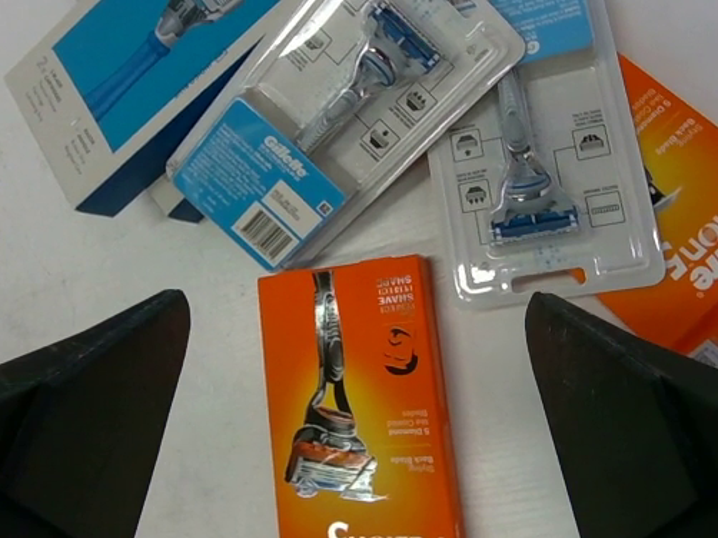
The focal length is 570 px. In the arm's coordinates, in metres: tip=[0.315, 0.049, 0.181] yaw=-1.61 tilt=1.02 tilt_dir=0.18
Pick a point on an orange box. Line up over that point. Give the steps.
Orange box: at (358, 415)
Spot straight below the gripper: (452, 293)
Gap right in the picture: about -0.051 m
Gap up in the picture: about -0.066 m
Picture right, in the arm's axes = (cos(yaw), sin(yaw)) = (cos(-1.61), sin(-1.61)) = (-0.039, -0.999)
Picture up, in the arm's axes = (-sin(yaw), cos(yaw)) = (0.999, -0.039)
Move = gap right * picture right + gap up * picture up = -0.051 * (-0.039, -0.999) + (-0.066) * (0.999, -0.039) = (-0.064, 0.054) m
New position = tip + move = (0.315, 0.049) + (-0.064, 0.054) = (0.251, 0.103) m
Distance to move = sqrt((-0.064)^2 + 0.054^2) = 0.084 m
Lined up already (within 0.02 m)? 0.084 >= 0.02, so no
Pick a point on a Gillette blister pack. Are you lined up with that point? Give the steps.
Gillette blister pack: at (539, 183)
Spot straight below the gripper: (452, 293)
Gap right in the picture: about 0.047 m
Gap up in the picture: about 0.054 m
Picture right, in the arm's axes = (cos(yaw), sin(yaw)) = (cos(-1.61), sin(-1.61)) = (-0.039, -0.999)
Picture up, in the arm's axes = (-sin(yaw), cos(yaw)) = (0.999, -0.039)
Move = gap right * picture right + gap up * picture up = 0.047 * (-0.039, -0.999) + 0.054 * (0.999, -0.039) = (0.052, -0.049) m
New position = tip + move = (0.315, 0.049) + (0.052, -0.049) = (0.367, 0.000) m
Distance to move = sqrt(0.052^2 + (-0.049)^2) = 0.071 m
Lined up (within 0.02 m)? 0.071 >= 0.02, so no
